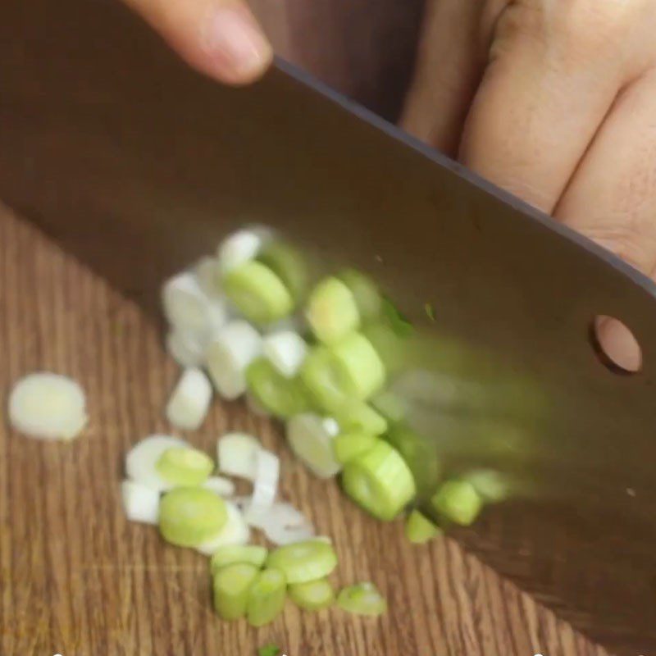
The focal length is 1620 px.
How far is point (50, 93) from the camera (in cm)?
30.4
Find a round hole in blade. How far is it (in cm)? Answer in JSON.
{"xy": [615, 345], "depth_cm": 25.1}
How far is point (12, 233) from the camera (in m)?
0.34
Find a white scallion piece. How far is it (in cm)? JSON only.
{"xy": [47, 407], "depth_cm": 31.7}
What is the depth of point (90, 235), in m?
0.33
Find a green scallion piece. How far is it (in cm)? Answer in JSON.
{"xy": [380, 481], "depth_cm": 30.0}
